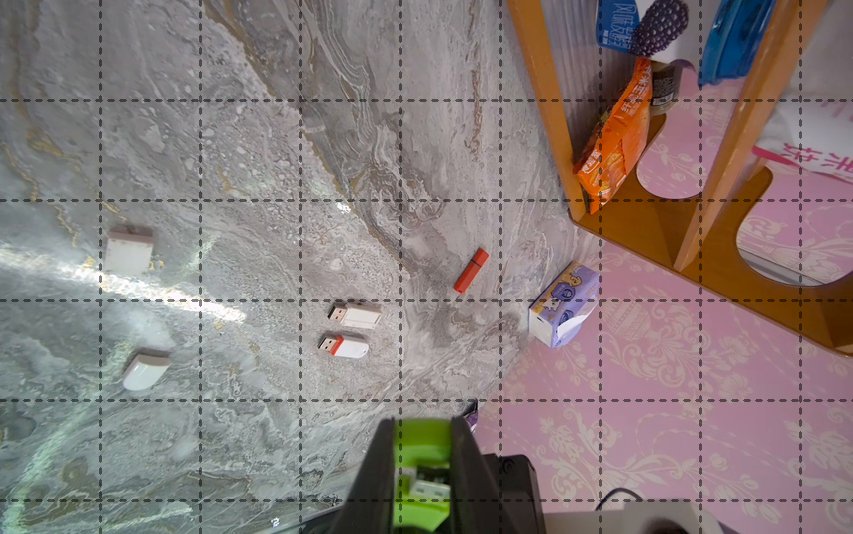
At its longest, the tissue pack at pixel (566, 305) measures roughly 16 cm.
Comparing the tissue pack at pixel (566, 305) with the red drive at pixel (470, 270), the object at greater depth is the tissue pack.
